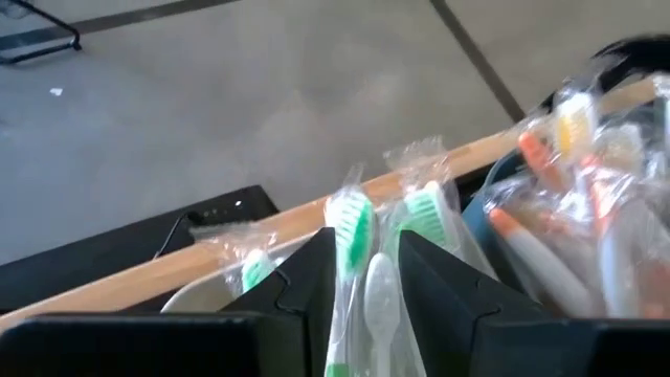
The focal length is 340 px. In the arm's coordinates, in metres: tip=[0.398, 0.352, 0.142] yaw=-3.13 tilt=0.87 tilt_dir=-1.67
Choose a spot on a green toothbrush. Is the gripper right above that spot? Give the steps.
Green toothbrush: at (352, 274)
Where the gripper would land: (354, 273)
Error right in the picture ≈ -0.001 m
Error up in the picture ≈ -0.001 m
Picture right, in the arm's axes = (cos(yaw), sin(yaw)) = (cos(-3.13), sin(-3.13)) = (-1.000, -0.012)
Picture up, in the arm's axes = (-sin(yaw), cos(yaw)) = (0.012, -1.000)
Move = error right × picture right + error up × picture up = -0.001 × (-1.000, -0.012) + (-0.001) × (0.012, -1.000) = (0.001, 0.001) m
Target = tip + move = (0.398, 0.352) + (0.001, 0.001) = (0.399, 0.353) m
Length of the move = √(0.001² + 0.001²) = 0.001 m
Lined up (within 0.02 m)? 0.001 < 0.02, so yes
